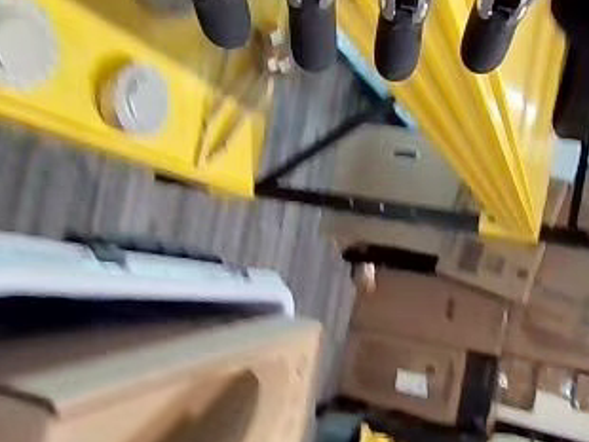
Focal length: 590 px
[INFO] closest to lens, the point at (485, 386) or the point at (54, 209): The point at (54, 209)
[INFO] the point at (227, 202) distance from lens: 137.4 cm
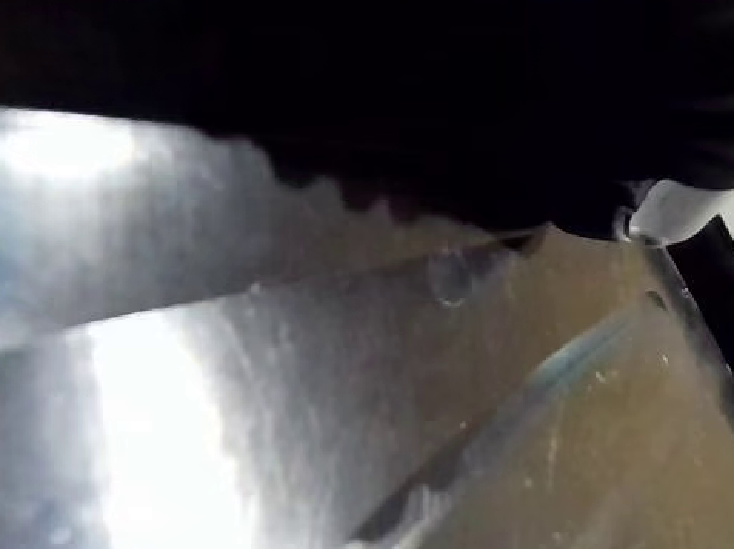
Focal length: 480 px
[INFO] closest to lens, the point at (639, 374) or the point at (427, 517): The point at (427, 517)
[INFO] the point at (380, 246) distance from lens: 7.4 cm
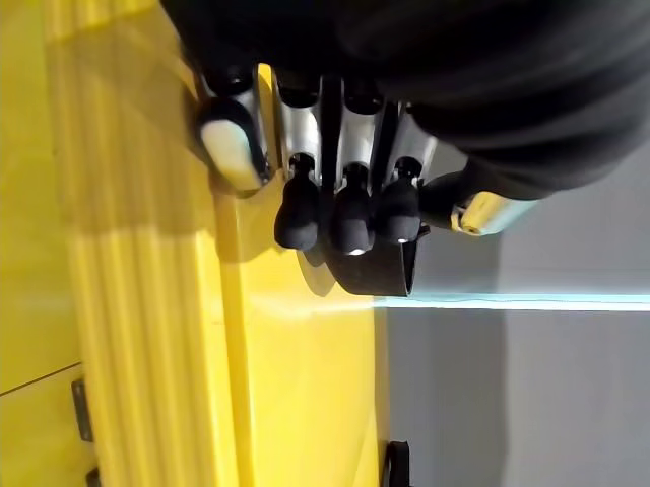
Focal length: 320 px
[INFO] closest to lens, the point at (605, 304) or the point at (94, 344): The point at (94, 344)
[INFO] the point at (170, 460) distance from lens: 10.8 cm
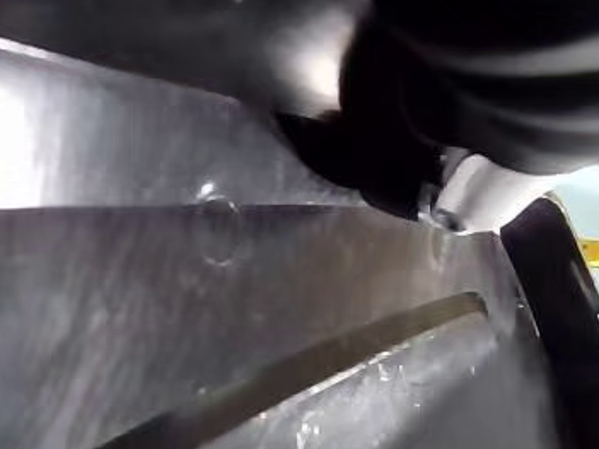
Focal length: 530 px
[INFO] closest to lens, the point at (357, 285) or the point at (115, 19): The point at (115, 19)
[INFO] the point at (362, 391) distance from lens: 12.6 cm
